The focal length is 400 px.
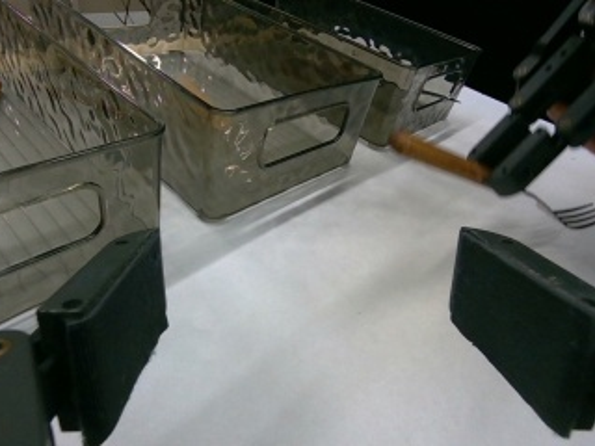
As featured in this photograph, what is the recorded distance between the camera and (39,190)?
14.5 cm

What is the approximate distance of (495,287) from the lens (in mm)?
86

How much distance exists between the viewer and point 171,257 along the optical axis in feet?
0.728

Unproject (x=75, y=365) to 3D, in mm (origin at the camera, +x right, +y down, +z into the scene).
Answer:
(-36, 23, 63)

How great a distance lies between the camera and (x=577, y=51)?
23.4 centimetres

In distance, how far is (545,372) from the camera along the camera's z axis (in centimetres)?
7.4

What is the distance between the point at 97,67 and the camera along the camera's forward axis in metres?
0.273

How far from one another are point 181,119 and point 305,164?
98 millimetres

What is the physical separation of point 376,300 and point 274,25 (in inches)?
9.94

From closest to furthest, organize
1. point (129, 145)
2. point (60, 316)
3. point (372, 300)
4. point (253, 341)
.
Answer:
point (60, 316), point (129, 145), point (253, 341), point (372, 300)

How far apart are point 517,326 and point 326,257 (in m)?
0.171

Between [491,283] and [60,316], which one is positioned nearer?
[60,316]

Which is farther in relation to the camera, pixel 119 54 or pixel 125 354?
pixel 119 54

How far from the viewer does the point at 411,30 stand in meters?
0.451

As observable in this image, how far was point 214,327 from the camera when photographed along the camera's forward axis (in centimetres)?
19.4

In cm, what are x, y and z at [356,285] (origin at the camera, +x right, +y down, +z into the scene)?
(3.4, 3.6, 23.7)

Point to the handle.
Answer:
(436, 157)

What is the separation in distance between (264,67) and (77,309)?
347 mm

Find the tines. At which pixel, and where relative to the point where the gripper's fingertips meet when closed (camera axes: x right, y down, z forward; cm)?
(577,218), offset (23.3, -1.0, 24.1)
